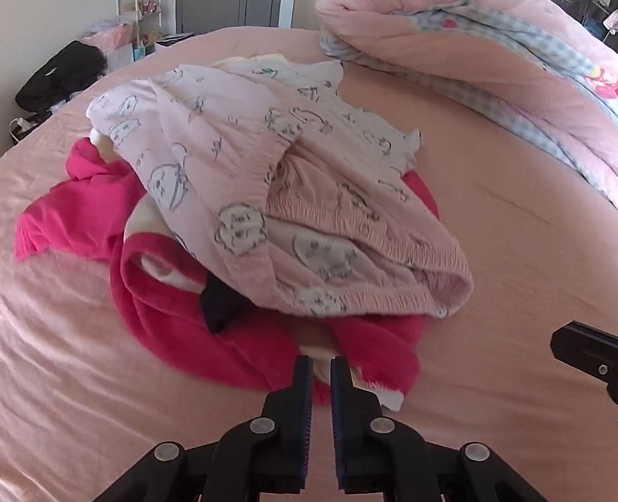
the spot at 205,44 depth value - 24.7 inches
the spot at 216,397 camera distance - 6.1 inches
point-to-point distance the spot at 205,44–the spot at 547,274 - 33.2 inches
estimated depth of the spot at 448,226 - 11.6 inches
nearer of the spot at 538,85 and the spot at 343,447 - The spot at 343,447
